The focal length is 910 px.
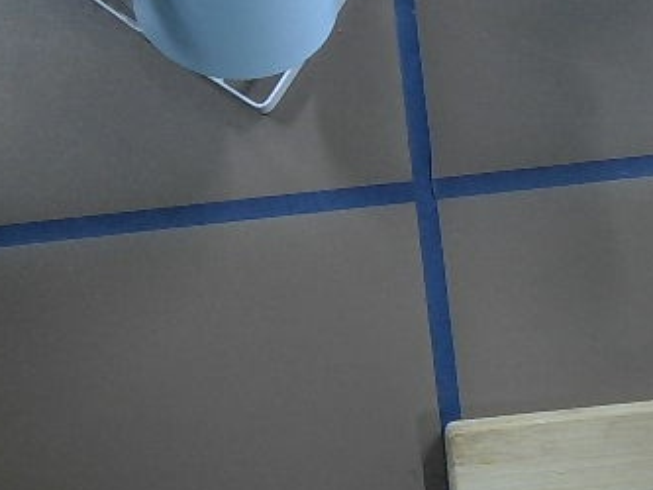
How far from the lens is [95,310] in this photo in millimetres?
418

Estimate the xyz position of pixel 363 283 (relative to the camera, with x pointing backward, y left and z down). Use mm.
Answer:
(-410, -17, 17)

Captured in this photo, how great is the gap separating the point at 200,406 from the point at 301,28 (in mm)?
181

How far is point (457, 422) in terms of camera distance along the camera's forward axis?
15.59 inches

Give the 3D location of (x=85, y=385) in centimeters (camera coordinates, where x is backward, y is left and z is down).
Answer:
(-41.5, 10.6, 6.2)

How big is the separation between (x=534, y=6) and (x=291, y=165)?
134 mm

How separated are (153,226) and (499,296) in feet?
0.519

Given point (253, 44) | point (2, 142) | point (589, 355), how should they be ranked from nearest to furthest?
1. point (253, 44)
2. point (589, 355)
3. point (2, 142)

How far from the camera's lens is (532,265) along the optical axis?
0.405 meters

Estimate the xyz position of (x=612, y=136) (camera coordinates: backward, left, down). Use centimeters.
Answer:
(-40.7, -13.1, -5.0)

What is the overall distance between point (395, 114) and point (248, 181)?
0.073 metres

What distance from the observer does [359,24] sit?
1.374ft

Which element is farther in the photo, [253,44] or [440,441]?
[440,441]

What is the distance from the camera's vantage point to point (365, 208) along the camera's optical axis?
1.353ft

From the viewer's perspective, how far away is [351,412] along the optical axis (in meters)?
0.406

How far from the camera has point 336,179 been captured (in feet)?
1.360

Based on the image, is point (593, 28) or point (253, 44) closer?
point (253, 44)

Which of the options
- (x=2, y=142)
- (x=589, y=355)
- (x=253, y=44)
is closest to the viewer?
(x=253, y=44)

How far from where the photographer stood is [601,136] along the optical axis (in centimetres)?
40.7

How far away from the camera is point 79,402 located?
415 mm

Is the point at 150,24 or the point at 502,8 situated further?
the point at 502,8

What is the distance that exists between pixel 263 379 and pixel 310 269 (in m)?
0.053

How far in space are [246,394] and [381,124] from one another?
0.445 feet
